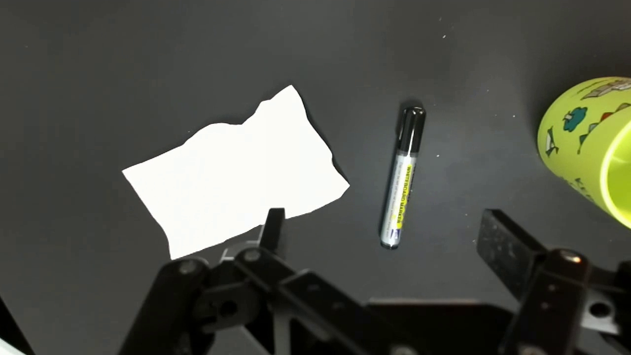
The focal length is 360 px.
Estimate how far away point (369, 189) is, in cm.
33.0
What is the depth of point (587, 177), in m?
0.223
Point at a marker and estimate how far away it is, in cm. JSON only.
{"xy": [408, 143], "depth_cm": 30.1}
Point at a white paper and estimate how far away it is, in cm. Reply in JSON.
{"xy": [253, 166], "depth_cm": 33.7}
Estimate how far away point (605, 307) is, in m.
0.113
